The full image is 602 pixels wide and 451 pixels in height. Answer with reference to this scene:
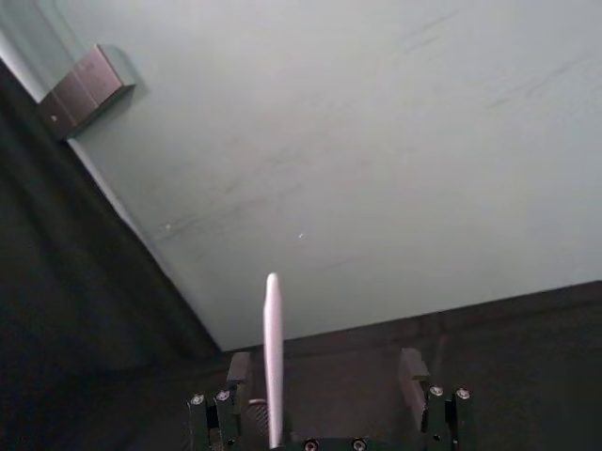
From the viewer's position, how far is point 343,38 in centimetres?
61.0

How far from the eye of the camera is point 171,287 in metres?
0.980

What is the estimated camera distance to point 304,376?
1.410 feet

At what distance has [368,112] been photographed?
649 millimetres

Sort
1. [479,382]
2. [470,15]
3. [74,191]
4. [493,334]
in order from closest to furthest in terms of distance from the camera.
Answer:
[479,382], [493,334], [470,15], [74,191]

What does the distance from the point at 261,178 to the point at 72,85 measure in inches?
17.61

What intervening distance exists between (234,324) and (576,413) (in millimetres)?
848

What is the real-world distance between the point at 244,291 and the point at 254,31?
59.3 centimetres

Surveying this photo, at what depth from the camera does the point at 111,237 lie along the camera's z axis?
0.921 meters

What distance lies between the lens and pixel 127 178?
90.7cm

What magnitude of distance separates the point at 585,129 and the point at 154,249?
946 mm

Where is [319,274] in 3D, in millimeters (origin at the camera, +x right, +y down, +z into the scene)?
(43, 110, 839)

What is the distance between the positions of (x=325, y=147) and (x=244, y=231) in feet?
0.938

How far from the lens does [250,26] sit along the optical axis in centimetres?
64.9

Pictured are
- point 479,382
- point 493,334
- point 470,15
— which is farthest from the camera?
point 470,15

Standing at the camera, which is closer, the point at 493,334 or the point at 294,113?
the point at 493,334

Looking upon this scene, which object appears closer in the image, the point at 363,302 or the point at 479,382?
the point at 479,382

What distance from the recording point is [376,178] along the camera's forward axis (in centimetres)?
69.6

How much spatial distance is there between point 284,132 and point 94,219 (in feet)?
1.762

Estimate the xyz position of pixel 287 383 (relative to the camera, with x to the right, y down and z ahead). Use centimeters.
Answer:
(-1.5, 18.5, 43.3)

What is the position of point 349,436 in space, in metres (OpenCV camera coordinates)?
(0.045, 0.193, 0.338)

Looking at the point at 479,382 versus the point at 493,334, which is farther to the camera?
the point at 493,334

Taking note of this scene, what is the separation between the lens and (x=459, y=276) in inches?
28.64
